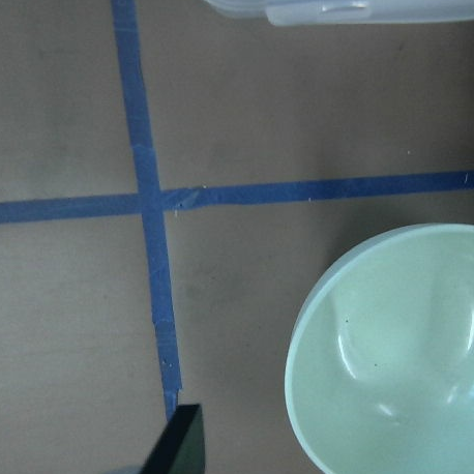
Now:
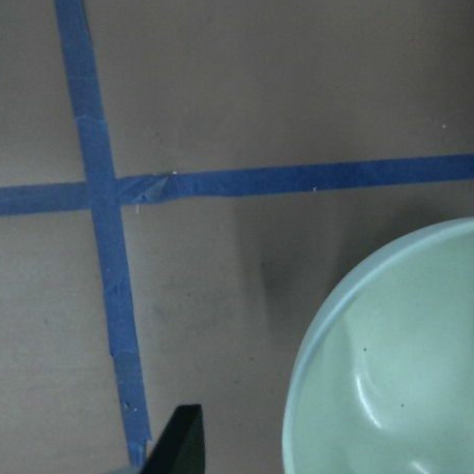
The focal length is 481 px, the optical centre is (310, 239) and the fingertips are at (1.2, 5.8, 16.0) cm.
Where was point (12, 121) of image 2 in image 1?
[85, 149]
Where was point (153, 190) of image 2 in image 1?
[188, 200]
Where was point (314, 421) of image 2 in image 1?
[307, 374]
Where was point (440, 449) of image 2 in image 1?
[404, 399]
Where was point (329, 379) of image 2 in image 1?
[319, 344]
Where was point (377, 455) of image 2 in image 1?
[356, 402]
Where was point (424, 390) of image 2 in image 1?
[392, 353]
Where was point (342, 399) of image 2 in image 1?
[329, 359]
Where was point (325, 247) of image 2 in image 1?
[317, 243]
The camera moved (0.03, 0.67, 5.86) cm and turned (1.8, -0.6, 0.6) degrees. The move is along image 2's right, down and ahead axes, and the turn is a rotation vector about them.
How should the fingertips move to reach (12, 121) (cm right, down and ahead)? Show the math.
Same point in image 1: (85, 149)
Lens distortion: small
With the camera's turn undone = (85, 149) rotated by (-1.8, 0.6, -0.6) degrees = (91, 167)
Parallax in x = 91 − 12 = 79 px
Pixels from centre = 91 − 310 = -219 px
Depth = (focal length × move right − pixels from centre × move ahead) / parallax = (481 × 0.03 − (-219) × 5.86) / 79 = (14.43 − (-1283.34)) / 79 = 1297.77 / 79 = 16.4 cm
Right of the camera = (x − centre x) × depth / focal length = (12 − 310) × 16.4 / 481 = -10.2 cm
Down from the camera = (y − centre y) × depth / focal length = (121 − 239) × 16.4 / 481 = -4.0 cm
Offset = (right, down, depth) − fingertips = (-10.2, -4.0, 16.4) − (1.2, 5.8, 16.0) = (-11.4, -9.8, 0.4) cm
Would the fingertips close on that exact spot? no
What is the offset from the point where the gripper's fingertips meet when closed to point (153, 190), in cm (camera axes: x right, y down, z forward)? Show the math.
Same point in image 1: (188, 200)
Lens distortion: small
With the camera's turn undone = (188, 200) rotated by (-1.8, 0.6, -0.6) degrees = (193, 217)
Parallax in x = 193 − 153 = 40 px
Pixels from centre = 193 − 310 = -117 px
Depth = (focal length × move right − pixels from centre × move ahead) / parallax = (481 × 0.03 − (-117) × 5.86) / 40 = (14.43 − (-685.62)) / 40 = 700.05 / 40 = 17.5 cm
Right of the camera = (x − centre x) × depth / focal length = (153 − 310) × 17.5 / 481 = -5.7 cm
Down from the camera = (y − centre y) × depth / focal length = (190 − 239) × 17.5 / 481 = -1.8 cm
Offset = (right, down, depth) − fingertips = (-5.7, -1.8, 17.5) − (1.2, 5.8, 16.0) = (-6.9, -7.6, 1.5) cm
Would the fingertips close on that exact spot? no
